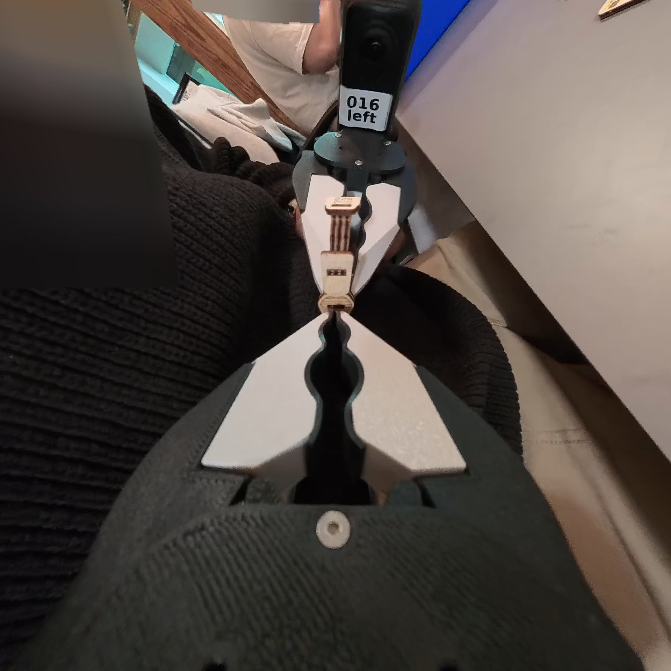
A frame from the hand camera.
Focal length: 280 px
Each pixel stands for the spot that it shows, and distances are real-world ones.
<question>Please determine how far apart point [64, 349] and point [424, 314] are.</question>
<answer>~22.6 centimetres</answer>
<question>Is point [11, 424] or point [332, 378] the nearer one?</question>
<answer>It looks like point [11, 424] is nearer.</answer>
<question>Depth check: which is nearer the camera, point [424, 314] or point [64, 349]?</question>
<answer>Point [64, 349] is the nearer one.</answer>
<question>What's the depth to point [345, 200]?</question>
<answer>Roughly 13.5 centimetres from the viewpoint.</answer>
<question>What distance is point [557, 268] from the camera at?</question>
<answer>It's roughly 13.7 centimetres from the lens.</answer>
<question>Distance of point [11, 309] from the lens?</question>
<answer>11.2 centimetres from the camera.</answer>
